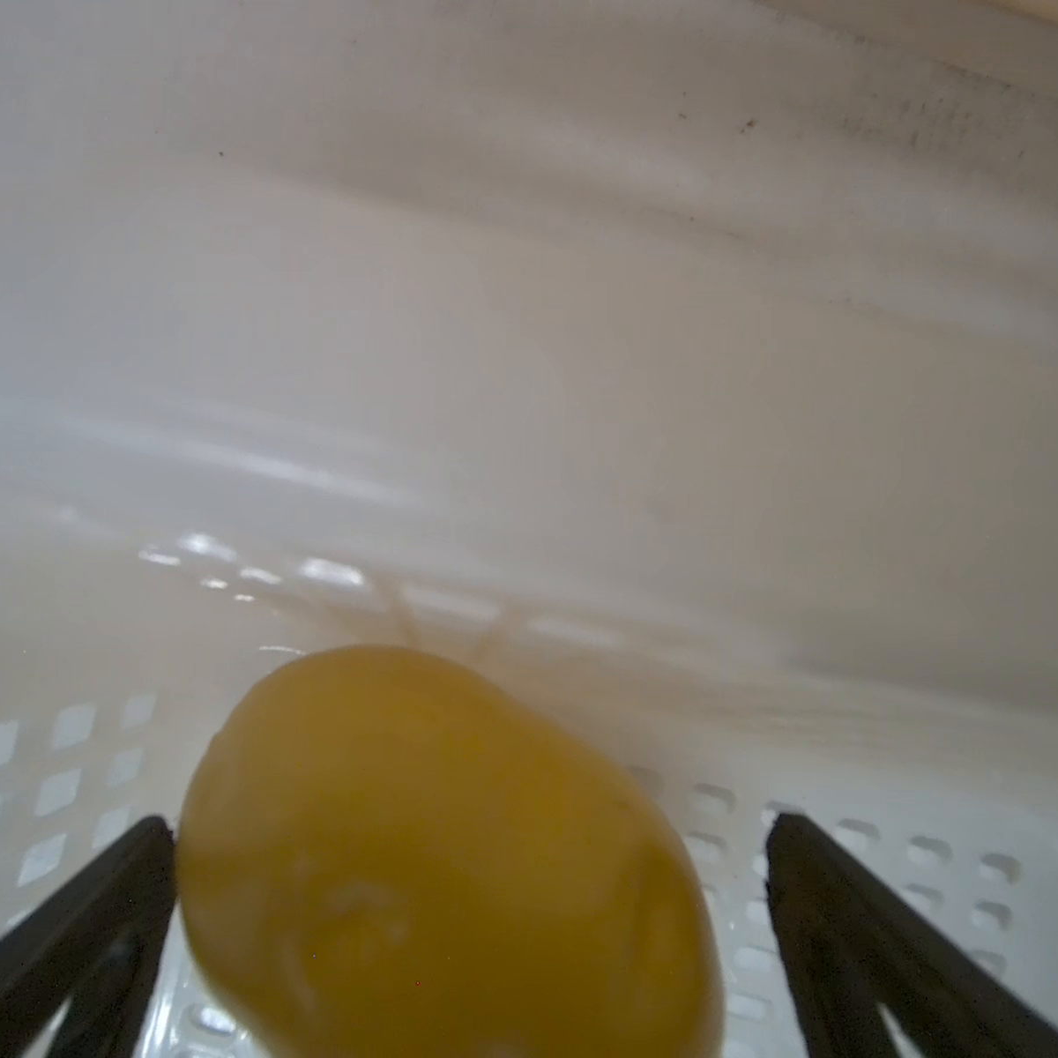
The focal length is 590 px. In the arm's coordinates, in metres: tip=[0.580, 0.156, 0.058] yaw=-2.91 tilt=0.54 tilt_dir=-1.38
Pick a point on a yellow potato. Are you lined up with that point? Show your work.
Yellow potato: at (376, 935)
Going straight down, the gripper lands at: (464, 852)
Gap right in the picture ≈ -0.013 m
Gap up in the picture ≈ -0.002 m
Picture right, in the arm's axes = (cos(yaw), sin(yaw)) = (cos(-2.91), sin(-2.91)) = (-0.973, -0.230)
Picture up, in the arm's axes = (-sin(yaw), cos(yaw)) = (0.230, -0.973)
Move = gap right · picture right + gap up · picture up = -0.013 · (-0.973, -0.230) + (-0.002) · (0.230, -0.973) = (0.012, 0.005) m
New position = tip + move = (0.580, 0.156) + (0.012, 0.005) = (0.592, 0.161) m
Length of the move = √(0.012² + 0.005²) = 0.013 m
Lined up (within 0.02 m)? 0.013 < 0.02, so yes
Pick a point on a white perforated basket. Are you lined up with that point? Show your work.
White perforated basket: at (159, 346)
Going straight down, the gripper lands at: (464, 852)
Gap right in the picture ≈ -0.071 m
Gap up in the picture ≈ 0.091 m
Picture right, in the arm's axes = (cos(yaw), sin(yaw)) = (cos(-2.91), sin(-2.91)) = (-0.973, -0.230)
Picture up, in the arm's axes = (-sin(yaw), cos(yaw)) = (0.230, -0.973)
Move = gap right · picture right + gap up · picture up = -0.071 · (-0.973, -0.230) + 0.091 · (0.230, -0.973) = (0.090, -0.072) m
New position = tip + move = (0.580, 0.156) + (0.090, -0.072) = (0.670, 0.084) m
Length of the move = √(0.090² + (-0.072)²) = 0.115 m
Lined up (within 0.02 m)? 0.115 ≥ 0.02, so no
